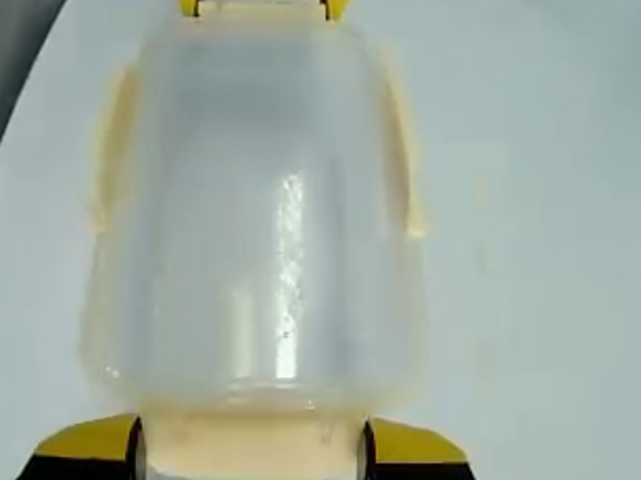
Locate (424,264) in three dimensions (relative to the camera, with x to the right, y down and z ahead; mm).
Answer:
(62, 15, 254)

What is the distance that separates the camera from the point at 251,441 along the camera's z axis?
111mm

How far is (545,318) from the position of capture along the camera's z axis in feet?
0.84

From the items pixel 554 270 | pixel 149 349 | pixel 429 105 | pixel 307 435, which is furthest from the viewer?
pixel 429 105

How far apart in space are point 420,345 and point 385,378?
0.03 metres

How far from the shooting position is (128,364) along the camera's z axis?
6.83 inches

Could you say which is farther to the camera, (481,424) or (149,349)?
(481,424)

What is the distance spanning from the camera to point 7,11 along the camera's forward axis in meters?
0.26

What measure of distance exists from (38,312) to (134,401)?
0.08 m

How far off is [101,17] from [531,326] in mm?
396

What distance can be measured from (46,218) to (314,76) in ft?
0.58

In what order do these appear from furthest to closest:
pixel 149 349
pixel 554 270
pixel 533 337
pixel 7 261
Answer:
pixel 554 270 → pixel 533 337 → pixel 7 261 → pixel 149 349

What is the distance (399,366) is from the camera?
0.723 feet

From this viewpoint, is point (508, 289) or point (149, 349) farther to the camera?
point (508, 289)

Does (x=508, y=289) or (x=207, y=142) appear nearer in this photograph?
(x=207, y=142)

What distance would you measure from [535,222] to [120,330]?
10.60 inches

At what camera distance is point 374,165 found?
223 mm

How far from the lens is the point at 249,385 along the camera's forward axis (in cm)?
17.2

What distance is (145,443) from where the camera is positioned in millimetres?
103

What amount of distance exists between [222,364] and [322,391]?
44mm

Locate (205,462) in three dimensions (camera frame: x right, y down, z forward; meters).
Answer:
(-0.029, 0.062, 0.108)

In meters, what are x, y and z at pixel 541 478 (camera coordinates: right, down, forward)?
(0.136, 0.141, 0.209)

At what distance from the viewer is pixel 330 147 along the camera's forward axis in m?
0.22
